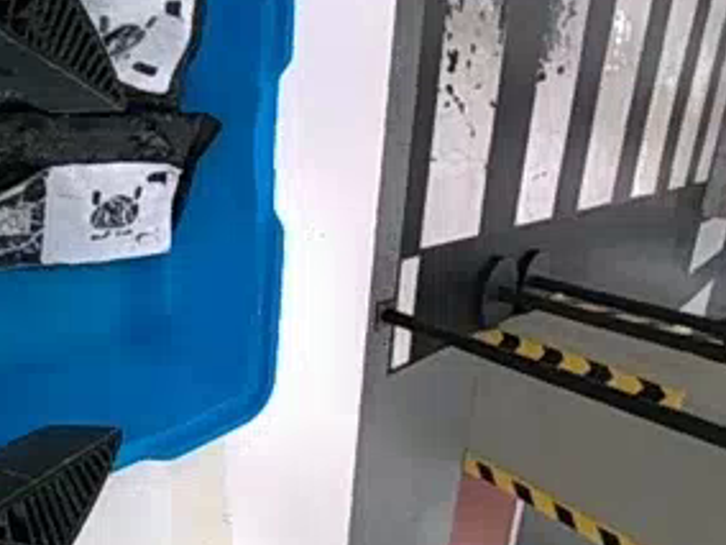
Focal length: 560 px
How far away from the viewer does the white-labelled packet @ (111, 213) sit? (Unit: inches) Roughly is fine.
The white-labelled packet @ (111, 213) sits about 10 in away.
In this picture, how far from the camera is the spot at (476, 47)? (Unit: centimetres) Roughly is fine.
193 cm from the camera.
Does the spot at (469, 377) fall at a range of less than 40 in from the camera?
no
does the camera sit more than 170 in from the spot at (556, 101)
no
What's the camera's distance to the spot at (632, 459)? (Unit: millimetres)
Roughly 2191 mm.
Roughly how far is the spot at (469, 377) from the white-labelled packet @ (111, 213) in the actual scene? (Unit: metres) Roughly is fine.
About 2.39 m apart.
